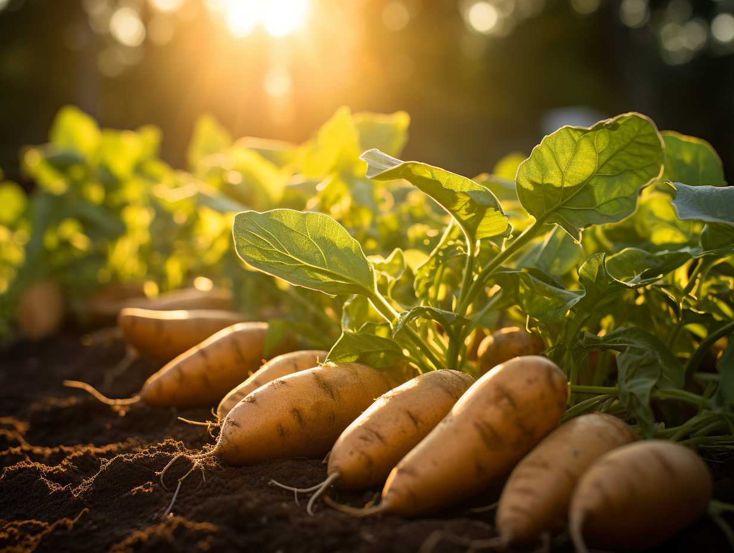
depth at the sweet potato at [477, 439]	38.8 centimetres.
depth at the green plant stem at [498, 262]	45.3 centimetres.
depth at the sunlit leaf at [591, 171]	42.5 centimetres.
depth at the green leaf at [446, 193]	42.1 centimetres.
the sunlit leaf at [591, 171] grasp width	7.2 centimetres.
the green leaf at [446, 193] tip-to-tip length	11.2 centimetres.
